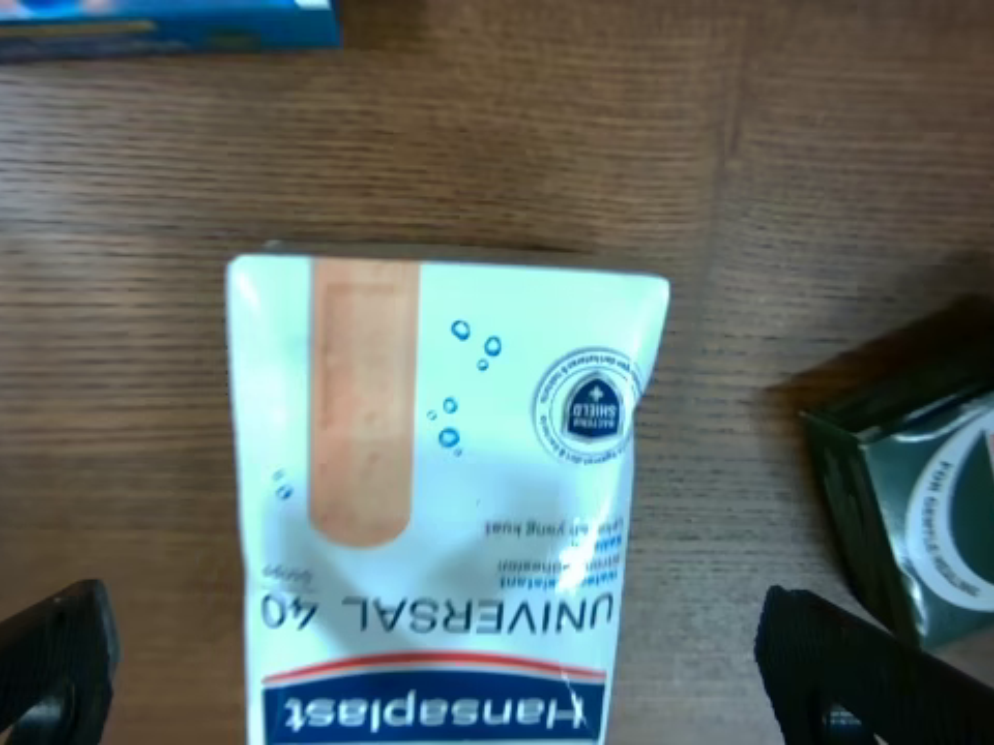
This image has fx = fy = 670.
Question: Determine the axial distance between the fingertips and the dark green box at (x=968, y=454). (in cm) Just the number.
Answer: 6

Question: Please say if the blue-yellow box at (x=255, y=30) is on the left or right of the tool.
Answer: left

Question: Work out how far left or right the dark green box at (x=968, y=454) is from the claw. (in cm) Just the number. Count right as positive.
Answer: 12

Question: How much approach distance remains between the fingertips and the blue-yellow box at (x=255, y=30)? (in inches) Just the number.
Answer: 3

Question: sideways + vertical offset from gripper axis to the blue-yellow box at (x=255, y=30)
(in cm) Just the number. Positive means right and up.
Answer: [-4, 8]

